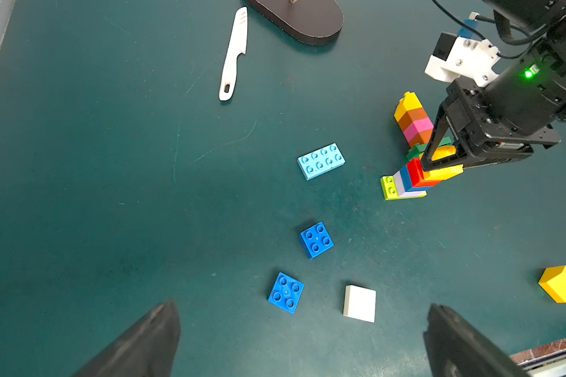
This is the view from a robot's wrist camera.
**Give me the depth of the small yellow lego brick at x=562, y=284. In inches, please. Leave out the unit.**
13.6

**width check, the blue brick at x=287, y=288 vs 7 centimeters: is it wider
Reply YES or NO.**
NO

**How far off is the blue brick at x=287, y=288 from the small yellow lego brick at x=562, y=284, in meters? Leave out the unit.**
0.364

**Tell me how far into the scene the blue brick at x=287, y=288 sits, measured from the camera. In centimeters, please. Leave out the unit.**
30.3

